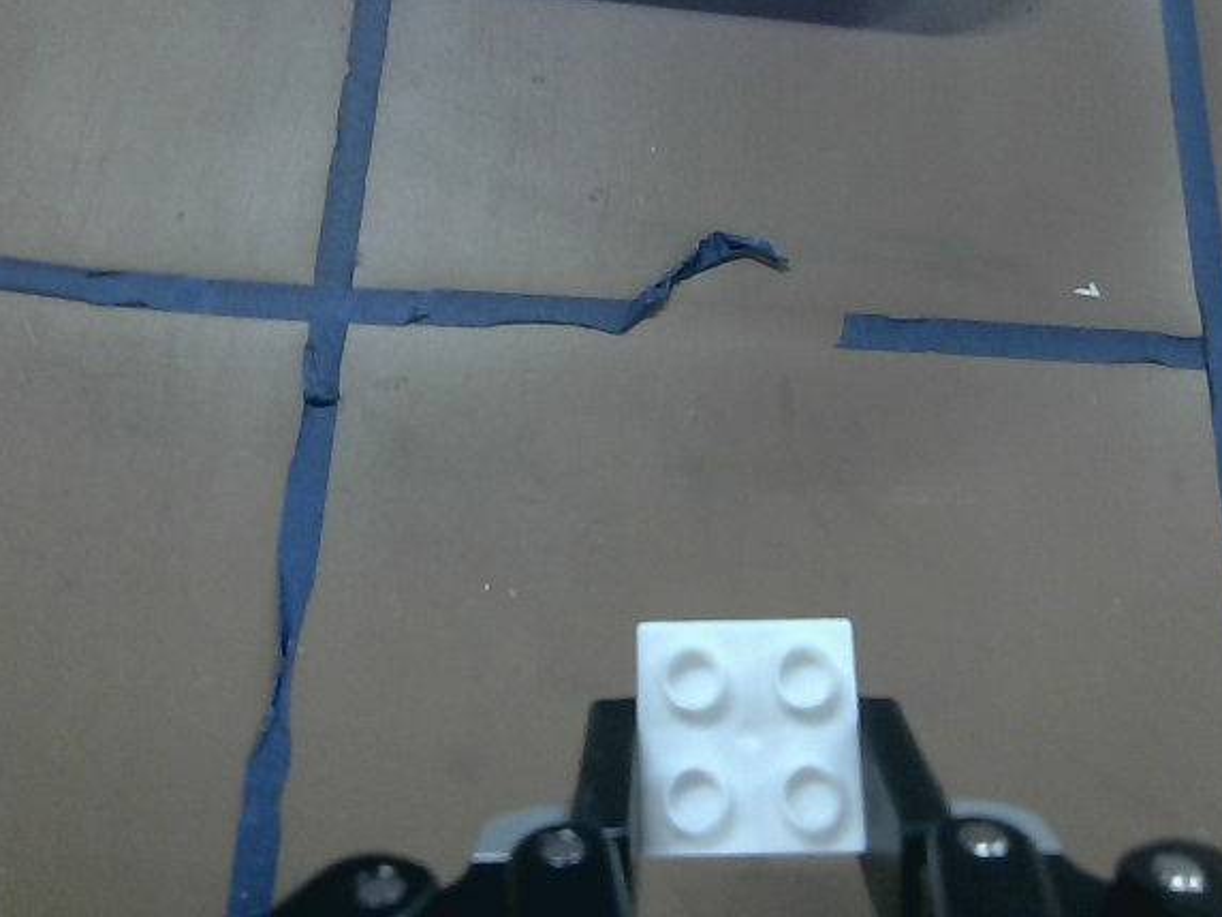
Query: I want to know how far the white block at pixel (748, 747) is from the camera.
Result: ~14.0 cm
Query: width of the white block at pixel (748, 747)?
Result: ~3.1 cm
